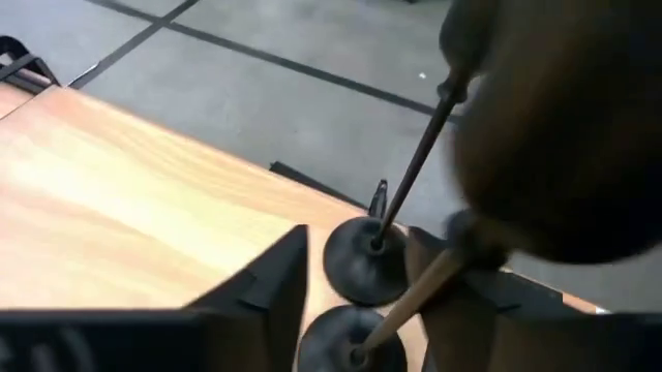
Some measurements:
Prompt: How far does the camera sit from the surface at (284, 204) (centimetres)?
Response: Around 27.1 centimetres.

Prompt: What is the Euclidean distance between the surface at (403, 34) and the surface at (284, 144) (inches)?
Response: Looks like 48.5 inches.

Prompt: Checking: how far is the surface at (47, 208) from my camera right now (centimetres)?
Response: It's roughly 25.2 centimetres from the lens.

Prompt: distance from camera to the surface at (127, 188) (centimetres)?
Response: About 26.7 centimetres from the camera.

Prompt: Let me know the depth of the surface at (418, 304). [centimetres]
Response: 9.1 centimetres from the camera.

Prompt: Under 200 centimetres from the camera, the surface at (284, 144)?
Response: Yes.

